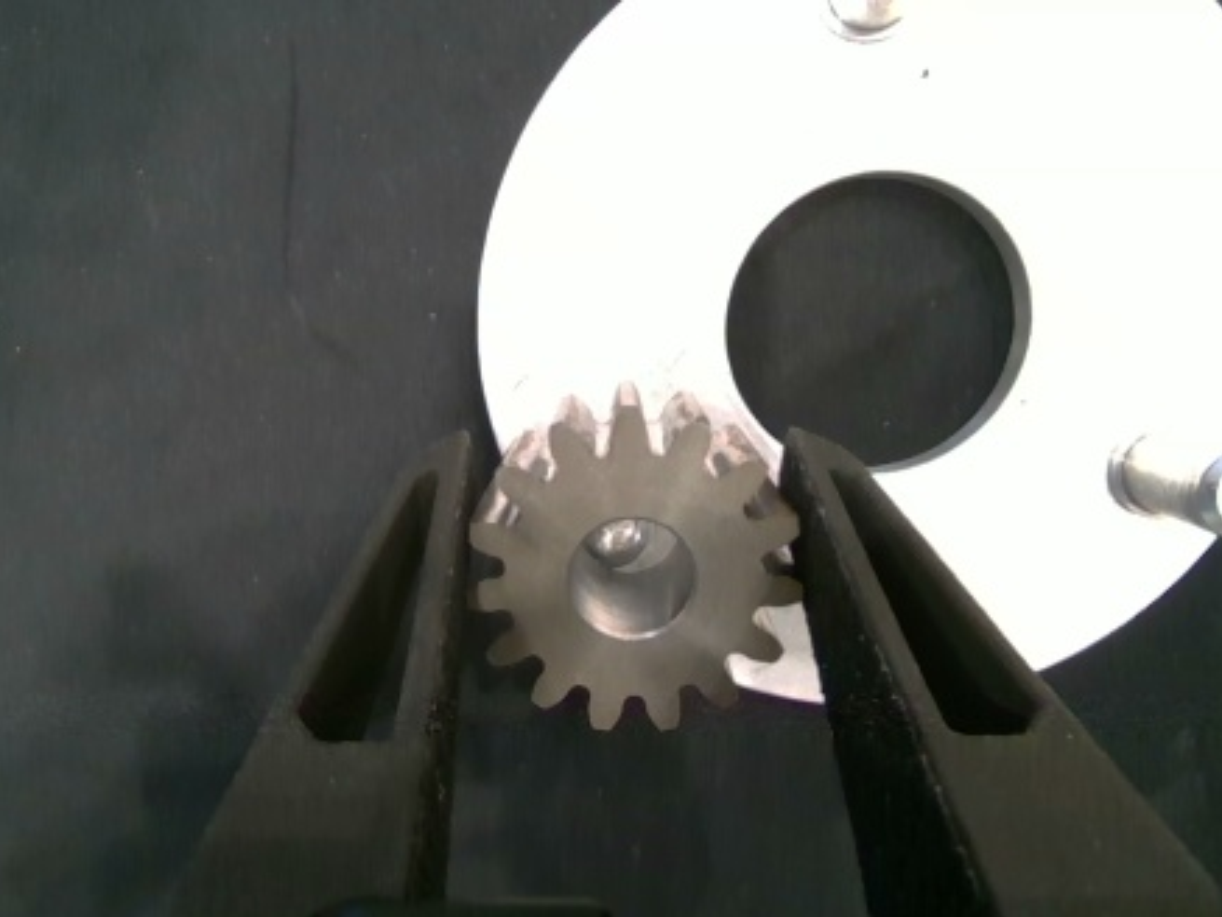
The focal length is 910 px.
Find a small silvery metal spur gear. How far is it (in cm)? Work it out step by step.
Location: (633, 591)
Edges: (508, 450), (726, 659)
Size in pixels = √((726 − 508)² + (659 − 450)²) = 302 px
Real size ≈ 3.7 cm
Depth = focal length × real size / size in pixels = 910 × 3.7 / 302 = 11.1 cm
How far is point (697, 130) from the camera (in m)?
0.15
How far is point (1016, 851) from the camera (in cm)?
6.6
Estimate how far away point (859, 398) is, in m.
0.16
